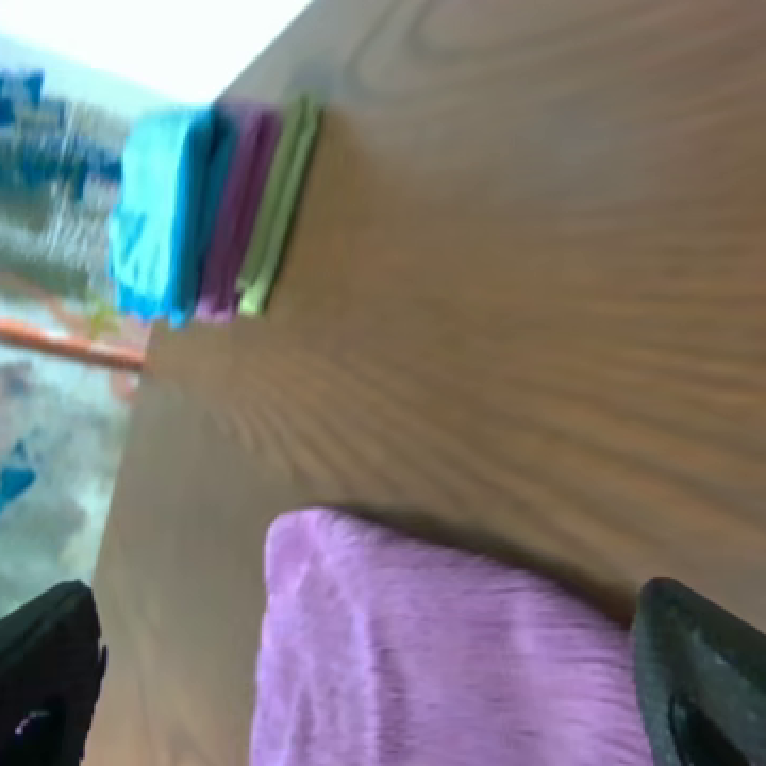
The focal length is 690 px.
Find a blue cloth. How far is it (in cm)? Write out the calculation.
Location: (181, 141)
Endpoints: (138, 316), (188, 109)
Size in pixels = √((188 − 138)² + (316 − 109)²) = 213 px
True size ≈ 14.9 cm
Distance from the camera = focal length × true size ÷ size in pixels = 690 × 14.9 ÷ 213 = 48.3 cm
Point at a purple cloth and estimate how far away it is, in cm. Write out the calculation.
Location: (258, 118)
Endpoints: (229, 320), (250, 104)
Size in pixels = √((250 − 229)² + (320 − 104)²) = 217 px
True size ≈ 14.9 cm
Distance from the camera = focal length × true size ÷ size in pixels = 690 × 14.9 ÷ 217 = 47.4 cm
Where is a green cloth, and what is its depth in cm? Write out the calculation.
Location: (258, 275)
Endpoints: (246, 314), (308, 97)
Size in pixels = √((308 − 246)² + (314 − 97)²) = 226 px
True size ≈ 15.5 cm
Distance from the camera = focal length × true size ÷ size in pixels = 690 × 15.5 ÷ 226 = 47.3 cm
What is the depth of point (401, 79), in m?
0.370
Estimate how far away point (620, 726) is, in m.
0.167
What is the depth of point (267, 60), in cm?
65.1
